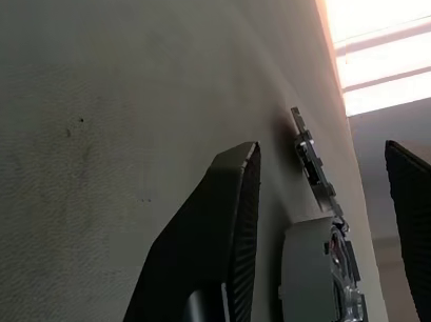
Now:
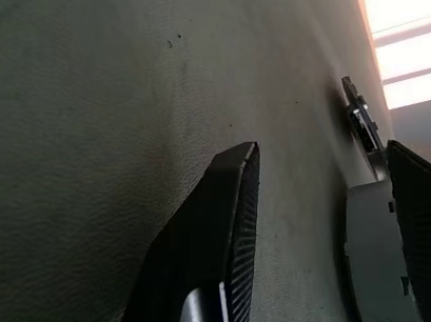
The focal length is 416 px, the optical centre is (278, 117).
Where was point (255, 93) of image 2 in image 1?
[181, 147]
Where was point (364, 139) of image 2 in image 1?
[310, 172]
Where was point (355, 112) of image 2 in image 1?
[302, 144]
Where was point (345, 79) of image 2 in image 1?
[293, 110]
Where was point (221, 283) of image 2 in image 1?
on the gripper
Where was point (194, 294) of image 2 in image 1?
on the gripper
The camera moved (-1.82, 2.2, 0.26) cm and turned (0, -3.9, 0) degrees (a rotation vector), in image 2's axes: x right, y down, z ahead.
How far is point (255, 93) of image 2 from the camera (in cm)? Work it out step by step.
In image 1: (181, 147)
Lens distortion: small
With the camera's turn undone = (181, 147) rotated by (0, 3.9, 0) degrees = (210, 147)
Shift in y = 147 - 93 = 54 px
Pixels from centre = 147 - 117 = 30 px
Depth = (focal length * move down - pixels from centre * move ahead) / shift = (416 * 2.2 - 30 * 0.26) / 54 = (915.2 - 7.8) / 54 = 907.4 / 54 = 16.8 cm
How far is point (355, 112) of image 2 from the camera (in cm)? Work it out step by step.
In image 1: (302, 144)
Lens distortion: small
With the camera's turn undone = (302, 144) rotated by (0, 3.9, 0) degrees = (331, 144)
Shift in y = 144 - 112 = 32 px
Pixels from centre = 144 - 117 = 27 px
Depth = (focal length * move down - pixels from centre * move ahead) / shift = (416 * 2.2 - 27 * 0.26) / 32 = (915.2 - 7.02) / 32 = 908.18 / 32 = 28.4 cm
